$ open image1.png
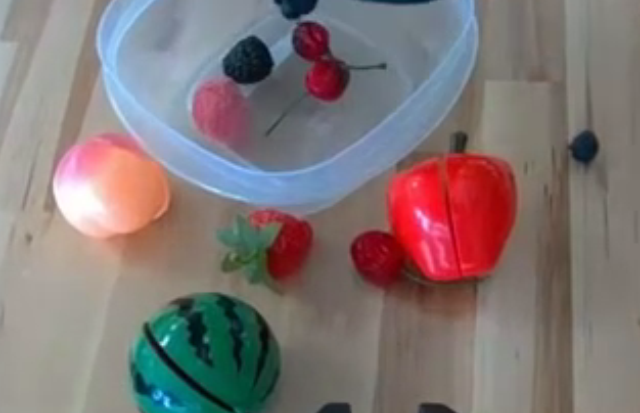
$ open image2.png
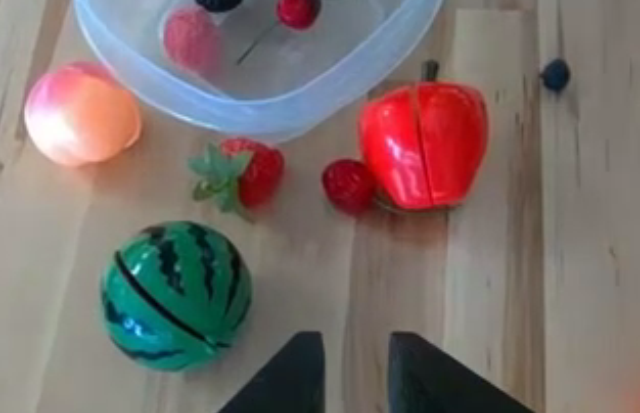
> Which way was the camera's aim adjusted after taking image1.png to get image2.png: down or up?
down
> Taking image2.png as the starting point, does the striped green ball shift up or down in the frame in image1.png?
down
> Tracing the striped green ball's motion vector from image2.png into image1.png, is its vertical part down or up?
down
